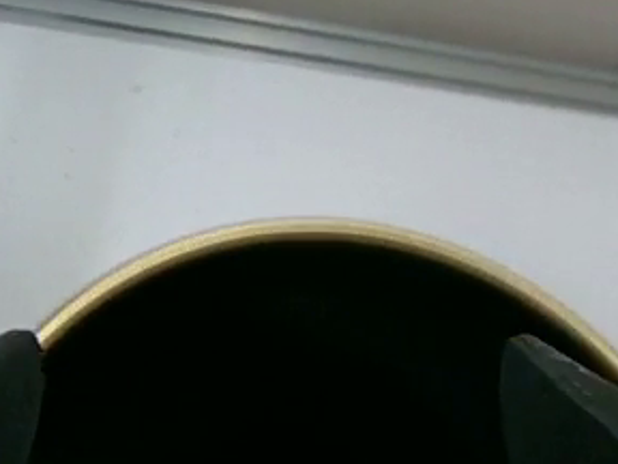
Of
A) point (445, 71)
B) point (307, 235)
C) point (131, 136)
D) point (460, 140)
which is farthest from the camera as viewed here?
point (445, 71)

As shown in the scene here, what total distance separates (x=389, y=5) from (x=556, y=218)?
9.38 inches

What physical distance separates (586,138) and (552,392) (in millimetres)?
607

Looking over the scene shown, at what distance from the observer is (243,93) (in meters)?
0.647

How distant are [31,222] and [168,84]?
156mm

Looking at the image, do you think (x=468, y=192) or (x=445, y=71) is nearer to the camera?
(x=468, y=192)

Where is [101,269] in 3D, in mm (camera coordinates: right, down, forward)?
(-134, 24, 542)

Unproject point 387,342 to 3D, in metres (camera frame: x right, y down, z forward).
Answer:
(0.026, 0.037, 0.285)

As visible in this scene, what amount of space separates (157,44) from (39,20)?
94 mm

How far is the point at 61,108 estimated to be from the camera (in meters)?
0.608

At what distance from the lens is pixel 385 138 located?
2.122 ft

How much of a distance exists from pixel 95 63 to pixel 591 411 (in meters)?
0.588

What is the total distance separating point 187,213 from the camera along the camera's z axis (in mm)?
577

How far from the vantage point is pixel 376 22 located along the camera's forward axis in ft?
2.446

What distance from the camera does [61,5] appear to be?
678mm

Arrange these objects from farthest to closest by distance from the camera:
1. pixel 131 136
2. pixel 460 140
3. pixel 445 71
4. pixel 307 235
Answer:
pixel 445 71
pixel 460 140
pixel 131 136
pixel 307 235

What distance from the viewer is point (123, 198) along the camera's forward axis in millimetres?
575

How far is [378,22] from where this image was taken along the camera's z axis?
74.6cm

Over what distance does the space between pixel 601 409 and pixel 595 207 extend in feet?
1.881

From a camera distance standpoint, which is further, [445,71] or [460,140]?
[445,71]

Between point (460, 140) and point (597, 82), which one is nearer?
point (460, 140)

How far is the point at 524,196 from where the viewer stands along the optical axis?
64.0 centimetres

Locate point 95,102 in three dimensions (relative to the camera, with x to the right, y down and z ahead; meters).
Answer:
(-0.157, -0.095, 0.617)
